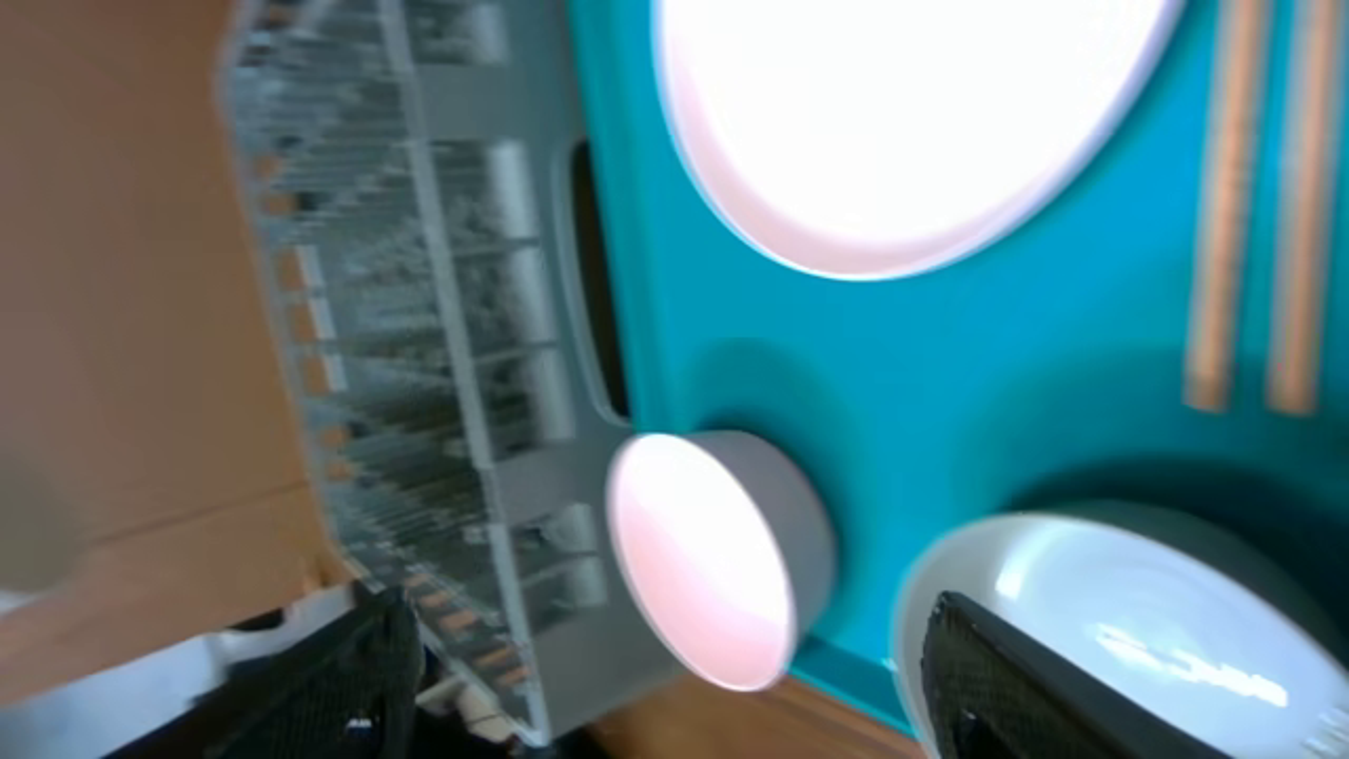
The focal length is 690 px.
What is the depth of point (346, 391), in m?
0.733
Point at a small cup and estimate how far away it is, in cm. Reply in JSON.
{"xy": [719, 523], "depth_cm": 36.0}
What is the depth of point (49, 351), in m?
0.696
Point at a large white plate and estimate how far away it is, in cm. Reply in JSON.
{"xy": [888, 123], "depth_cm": 23.5}
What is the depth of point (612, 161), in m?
0.347
